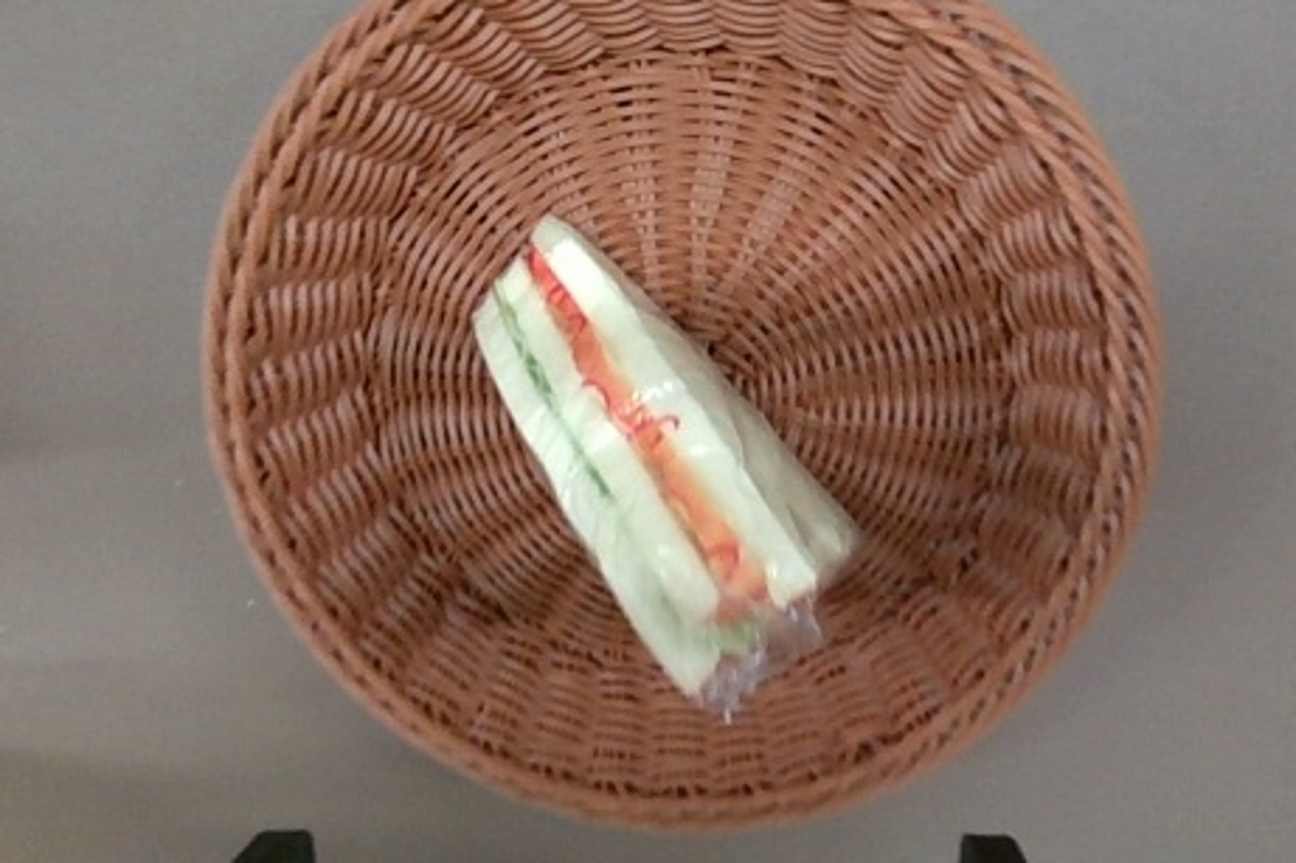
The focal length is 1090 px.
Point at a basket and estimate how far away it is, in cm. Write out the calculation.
Position in the image: (945, 234)
Endpoints: (203, 358), (1156, 358)
Span in pixels = 1156 - 203 = 953 px
True span ≈ 28.5 cm
Distance from the camera = focal length · true span / span in pixels = 1090 · 28.5 / 953 = 32.6 cm
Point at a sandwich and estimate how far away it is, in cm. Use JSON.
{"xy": [653, 468], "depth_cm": 29.2}
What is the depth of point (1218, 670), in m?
0.414
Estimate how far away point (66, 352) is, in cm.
38.9
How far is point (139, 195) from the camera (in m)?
0.370
